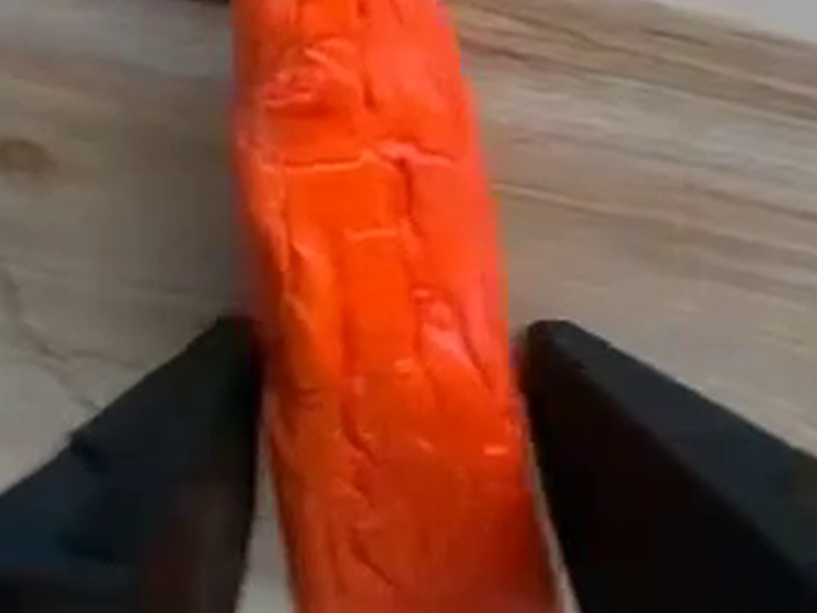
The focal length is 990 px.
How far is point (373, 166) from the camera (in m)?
0.080
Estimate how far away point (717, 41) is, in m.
0.095
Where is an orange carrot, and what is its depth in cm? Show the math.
Location: (330, 35)
Edges: (242, 207), (482, 166)
Size in the image = sqrt((482 - 242)**2 + (207 - 166)**2) = 243 px
True size ~ 2.0 cm
Distance from the camera = focal length * true size / size in the image = 990 * 2.0 / 243 = 8.1 cm
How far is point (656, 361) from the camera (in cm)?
10.8
